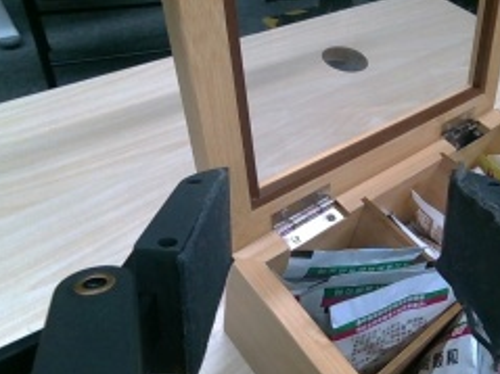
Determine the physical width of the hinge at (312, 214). 0.7 in
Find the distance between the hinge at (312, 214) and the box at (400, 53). 3.9 in
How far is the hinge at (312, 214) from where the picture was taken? 9.1 in
